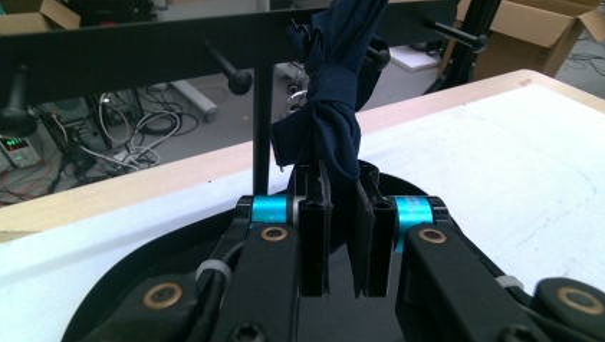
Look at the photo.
- the black metal rack at (141, 48) depth from viewpoint (cm): 12.2
- the dark navy cloth at (329, 107) depth (cm): 10.9
- camera-to-spot at pixel (111, 290) distance (cm): 21.7
- the spot at pixel (262, 115) z distance from camera (cm): 18.8
- lens-to-spot at pixel (52, 250) distance (cm): 25.7
